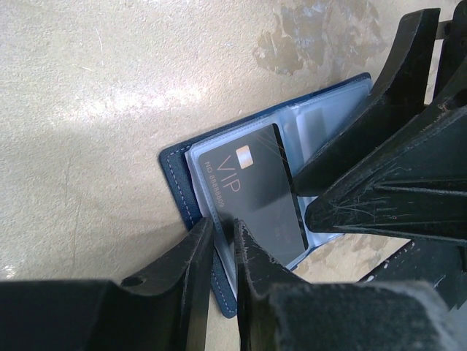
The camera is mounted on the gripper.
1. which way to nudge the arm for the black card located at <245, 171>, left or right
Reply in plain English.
To center on the black card located at <245, 171>, the arm must translate right.
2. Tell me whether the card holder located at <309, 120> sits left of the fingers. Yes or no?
no
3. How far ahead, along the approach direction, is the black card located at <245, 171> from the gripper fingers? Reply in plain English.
The along-axis distance from the fingertips to the black card located at <245, 171> works out to 26 mm.
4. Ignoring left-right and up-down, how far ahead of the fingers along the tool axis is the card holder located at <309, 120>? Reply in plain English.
Along where the gripper points, the separation between its tips and the card holder located at <309, 120> is 63 mm.
